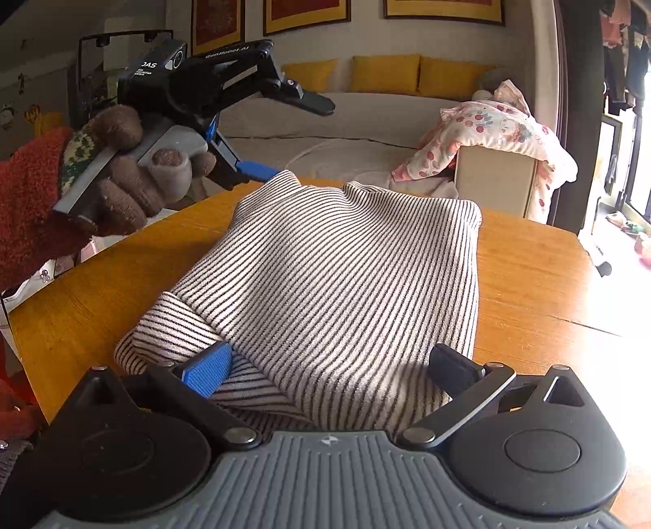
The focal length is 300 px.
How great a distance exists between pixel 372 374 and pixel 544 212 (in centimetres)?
94.0

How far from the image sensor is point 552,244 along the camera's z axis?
13.46 inches

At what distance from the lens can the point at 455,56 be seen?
123.3cm

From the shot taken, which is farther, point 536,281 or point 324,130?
point 324,130

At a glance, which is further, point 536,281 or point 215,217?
point 215,217

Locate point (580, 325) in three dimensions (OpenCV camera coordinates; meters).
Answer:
(0.228, 0.046, 0.203)

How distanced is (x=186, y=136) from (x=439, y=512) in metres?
0.27

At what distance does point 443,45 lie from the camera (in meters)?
1.23

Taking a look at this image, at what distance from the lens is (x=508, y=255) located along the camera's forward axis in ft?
1.02

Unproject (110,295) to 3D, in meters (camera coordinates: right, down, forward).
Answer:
(-0.215, 0.019, 0.242)

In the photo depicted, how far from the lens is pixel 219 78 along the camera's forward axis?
181 mm

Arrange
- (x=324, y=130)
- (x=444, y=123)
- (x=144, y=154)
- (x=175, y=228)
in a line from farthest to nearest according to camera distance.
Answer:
(x=324, y=130), (x=444, y=123), (x=175, y=228), (x=144, y=154)

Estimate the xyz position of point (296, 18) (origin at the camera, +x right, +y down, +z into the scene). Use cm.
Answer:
(-22.1, -175.0, 151.2)

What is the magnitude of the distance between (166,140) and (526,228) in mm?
461

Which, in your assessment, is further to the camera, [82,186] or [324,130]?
[324,130]

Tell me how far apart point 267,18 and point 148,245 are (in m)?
2.25

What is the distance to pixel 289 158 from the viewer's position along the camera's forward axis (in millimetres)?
1154

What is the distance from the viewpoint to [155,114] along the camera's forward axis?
19.3 centimetres

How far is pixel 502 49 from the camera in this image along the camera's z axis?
3.512ft

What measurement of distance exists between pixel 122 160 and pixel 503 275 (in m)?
0.35

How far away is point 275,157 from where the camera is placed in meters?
1.21

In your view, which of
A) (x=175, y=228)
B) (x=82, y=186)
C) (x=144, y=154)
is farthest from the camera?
(x=175, y=228)

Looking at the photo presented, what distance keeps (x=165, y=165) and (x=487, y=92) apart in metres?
1.41
